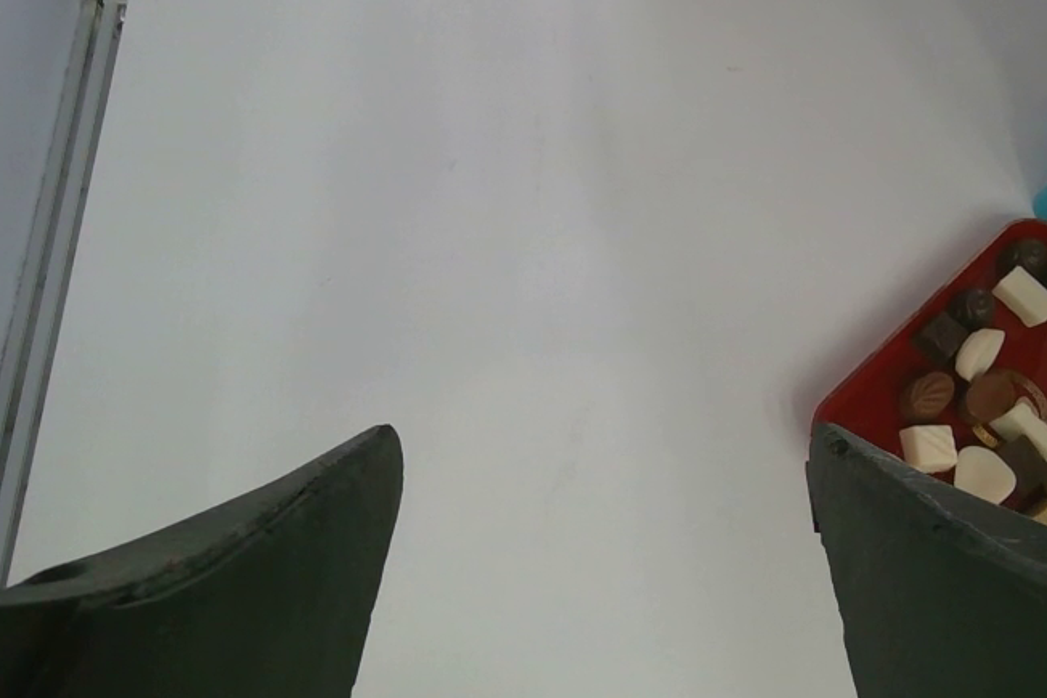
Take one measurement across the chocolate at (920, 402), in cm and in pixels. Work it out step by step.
Actual size: about 3.7 cm
Opposite edges: (904, 419), (948, 376)
Size in the image = sqrt((948 - 904)^2 + (419 - 376)^2) = 62 px
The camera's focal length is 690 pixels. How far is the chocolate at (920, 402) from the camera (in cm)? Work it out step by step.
Depth = focal length * actual size / size in the image = 690 * 3.7 / 62 = 41.2 cm
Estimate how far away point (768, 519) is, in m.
0.40
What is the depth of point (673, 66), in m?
0.51
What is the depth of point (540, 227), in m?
0.46
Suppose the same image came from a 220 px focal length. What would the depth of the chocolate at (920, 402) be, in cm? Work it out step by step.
Depth = focal length * actual size / size in the image = 220 * 3.7 / 62 = 13.1 cm
